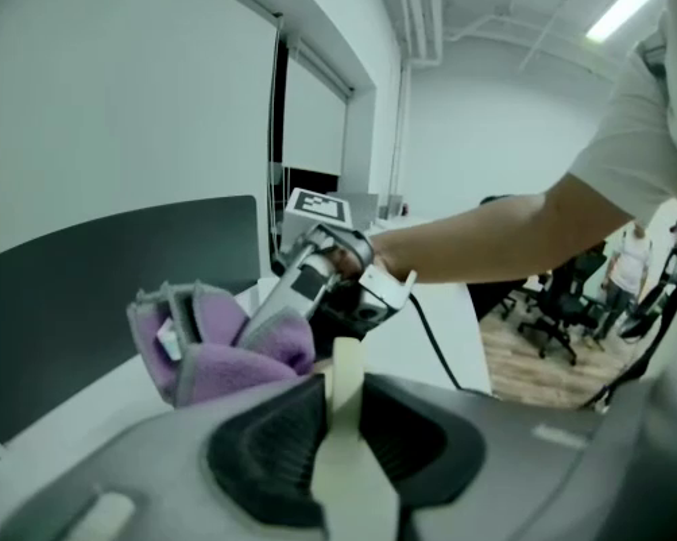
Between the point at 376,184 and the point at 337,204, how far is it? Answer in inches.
roughly 62.3 inches

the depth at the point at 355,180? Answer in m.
roughly 1.472 metres

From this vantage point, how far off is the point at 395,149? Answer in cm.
roughly 226.3 centimetres

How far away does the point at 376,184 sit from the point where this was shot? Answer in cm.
roughly 161.5 centimetres

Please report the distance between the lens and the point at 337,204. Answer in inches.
roughly 8.2 inches

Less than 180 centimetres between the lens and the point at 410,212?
no

